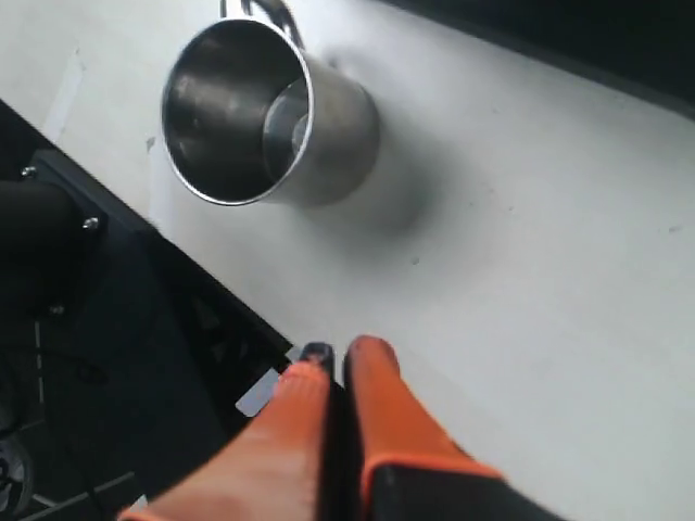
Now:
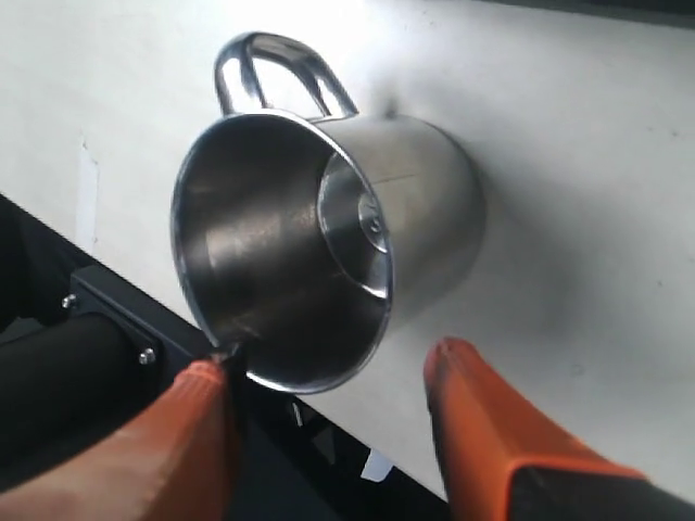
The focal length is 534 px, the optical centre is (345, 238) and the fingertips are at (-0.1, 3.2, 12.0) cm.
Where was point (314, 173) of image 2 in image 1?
[274, 89]
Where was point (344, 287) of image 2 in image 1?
[262, 173]
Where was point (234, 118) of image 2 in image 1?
[244, 20]
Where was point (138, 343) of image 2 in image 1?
[85, 211]
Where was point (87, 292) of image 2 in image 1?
[46, 167]
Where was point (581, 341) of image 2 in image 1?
[420, 241]
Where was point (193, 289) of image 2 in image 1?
[167, 114]
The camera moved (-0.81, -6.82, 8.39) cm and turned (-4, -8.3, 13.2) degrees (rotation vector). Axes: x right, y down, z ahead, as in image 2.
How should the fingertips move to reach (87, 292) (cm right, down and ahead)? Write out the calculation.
Match in image 1: (46, 167)
Lens distortion: small
Corrected for the turn = (46, 167) rotated by (4, 8.3, -13.2) degrees = (127, 193)
Disparity in y = 193 - 292 = -99 px
Pixels from centre = 193 - 238 = -45 px
Depth = (focal length × move down - pixels from centre × move ahead) / disparity = (534 × (-6.82) - (-45) × 8.39) / (-99) = (-3641.88 - (-377.55)) / (-99) = -3264.33 / (-99) = 33.0 cm
Right of the camera = (x - centre x) × depth / focal length = (87 - 345) × 33.0 / 534 = -15.9 cm
Down from the camera = (y - centre y) × depth / focal length = (292 - 238) × 33.0 / 534 = 3.3 cm
Offset = (right, down, depth) - fingertips = (-15.9, 3.3, 33.0) - (-0.1, 3.2, 12.0) = (-15.8, 0.1, 21.0) cm
Between the fingers? no
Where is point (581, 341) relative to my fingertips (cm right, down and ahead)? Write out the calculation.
Match in image 1: (420, 241)
Lens distortion: small
Corrected for the turn = (420, 241) rotated by (4, 8.3, -13.2) degrees = (495, 177)
Disparity in y = 177 - 341 = -164 px
Pixels from centre = 177 - 238 = -61 px
Depth = (focal length × move down - pixels from centre × move ahead) / disparity = (534 × (-6.82) - (-61) × 8.39) / (-164) = (-3641.88 - (-511.79)) / (-164) = -3130.09 / (-164) = 19.1 cm
Right of the camera = (x - centre x) × depth / focal length = (581 - 345) × 19.1 / 534 = 8.4 cm
Down from the camera = (y - centre y) × depth / focal length = (341 - 238) × 19.1 / 534 = 3.7 cm
Offset = (right, down, depth) - fingertips = (8.4, 3.7, 19.1) - (-0.1, 3.2, 12.0) = (8.5, 0.5, 7.1) cm
Between the fingers? no
